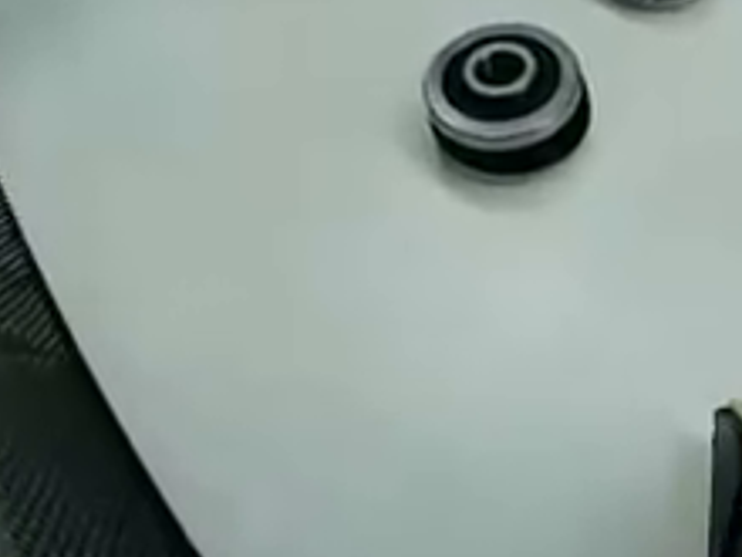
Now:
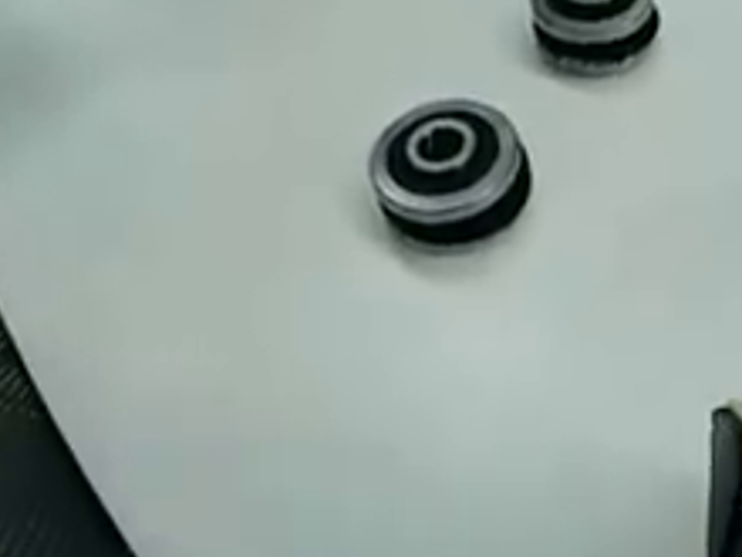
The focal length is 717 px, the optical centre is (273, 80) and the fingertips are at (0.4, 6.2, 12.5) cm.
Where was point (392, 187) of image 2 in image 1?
[448, 110]
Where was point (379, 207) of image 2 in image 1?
[432, 131]
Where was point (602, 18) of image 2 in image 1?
out of view
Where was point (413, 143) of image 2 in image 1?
[470, 65]
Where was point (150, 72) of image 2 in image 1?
out of view
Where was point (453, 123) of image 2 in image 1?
[513, 47]
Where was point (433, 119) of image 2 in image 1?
[492, 42]
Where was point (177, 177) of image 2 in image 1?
[214, 99]
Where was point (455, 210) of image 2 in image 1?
[513, 137]
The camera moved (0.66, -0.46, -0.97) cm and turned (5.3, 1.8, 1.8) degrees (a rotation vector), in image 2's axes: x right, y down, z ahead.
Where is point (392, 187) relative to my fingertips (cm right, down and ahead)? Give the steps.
In image 1: (448, 110)
Lens distortion: small
Without the rotation = (448, 110) rotated by (-5.3, -1.8, -1.8) degrees = (427, 171)
Disparity in x = 427 - 392 = 35 px
Pixels from centre = 427 - 273 = 154 px
Depth = (focal length · move right - pixels from centre · move ahead) / disparity = (717 · 0.66 - 154 · (-0.97)) / 35 = (473.22 - (-149.38)) / 35 = 622.6 / 35 = 17.8 cm
Right of the camera = (x - centre x) · depth / focal length = (392 - 273) · 17.8 / 717 = 3.0 cm
Down from the camera = (y - centre y) · depth / focal length = (187 - 80) · 17.8 / 717 = 2.7 cm
From the fingertips = (right, down, depth) - fingertips = (3.0, 2.7, 17.8) - (0.4, 6.2, 12.5) = (2.6, -3.5, 5.3) cm
Between the fingers? no
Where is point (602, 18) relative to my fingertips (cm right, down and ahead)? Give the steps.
In image 1: out of view, so can't triangulate
Estimated depth ≈ 20.6 cm
Right of the camera ≈ 10.2 cm
Down from the camera ≈ -1.9 cm
From the fingertips = (right, down, depth) - fingertips = (10.2, -1.9, 20.6) - (0.4, 6.2, 12.5) = (9.8, -8.1, 8.1) cm
Between the fingers? no
